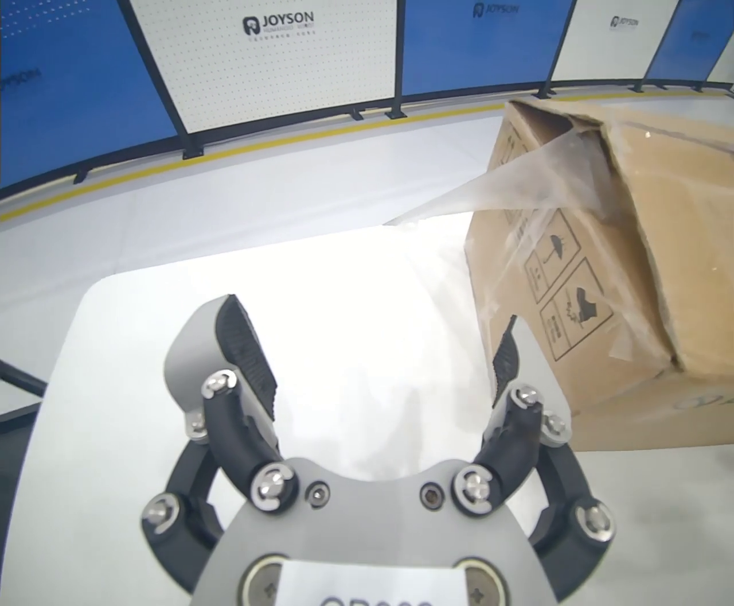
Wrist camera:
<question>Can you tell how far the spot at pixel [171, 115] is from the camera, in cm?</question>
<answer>approximately 154.0 cm</answer>
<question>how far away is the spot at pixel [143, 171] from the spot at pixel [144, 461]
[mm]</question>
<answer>approximately 2086 mm</answer>
